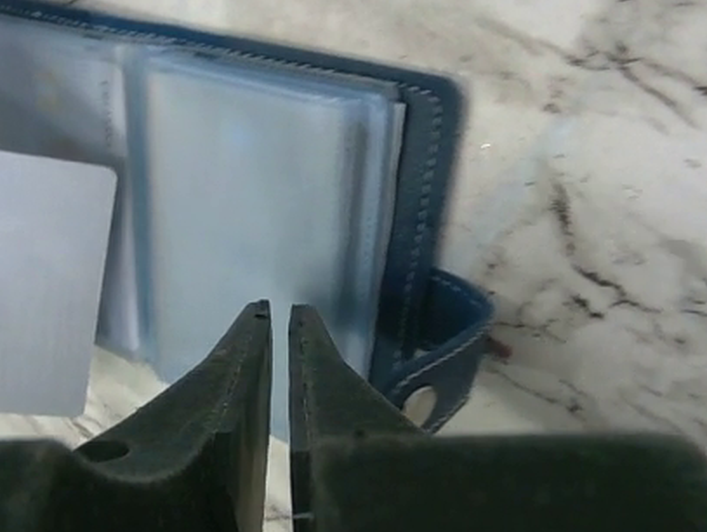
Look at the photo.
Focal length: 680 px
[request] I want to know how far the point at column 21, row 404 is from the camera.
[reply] 19.4 centimetres
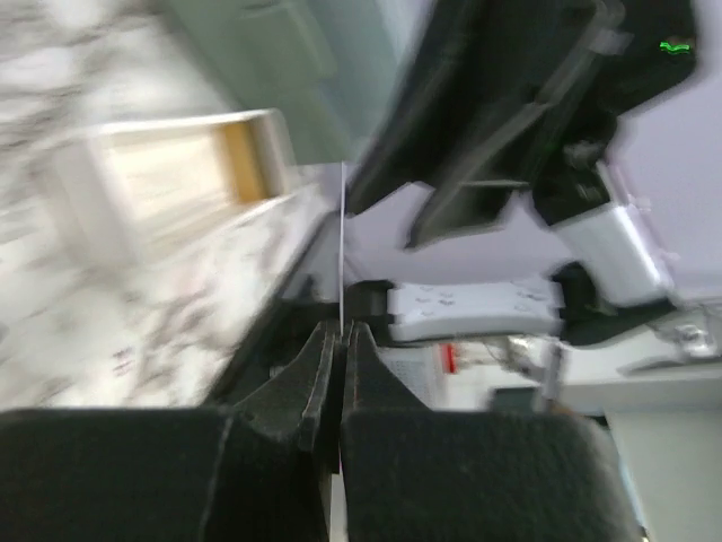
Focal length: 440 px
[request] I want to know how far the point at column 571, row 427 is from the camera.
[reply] 3.3 centimetres
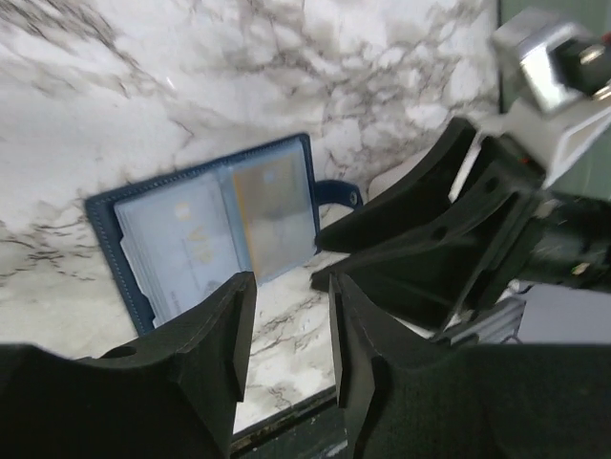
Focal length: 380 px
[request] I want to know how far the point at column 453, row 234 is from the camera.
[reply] 18.2 centimetres
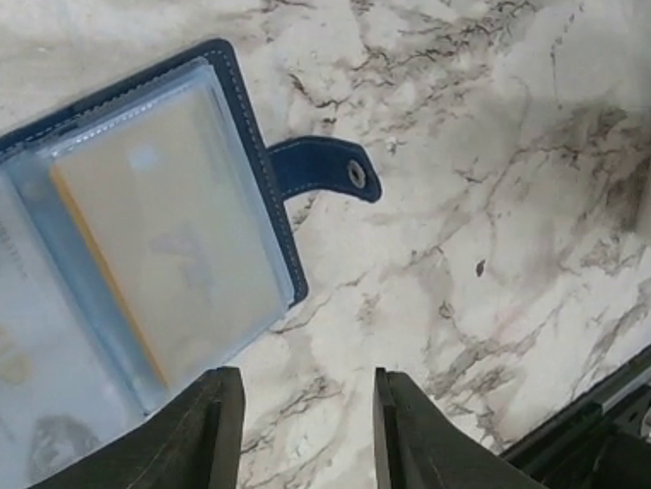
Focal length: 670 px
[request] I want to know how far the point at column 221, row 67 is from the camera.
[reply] 22.2 centimetres
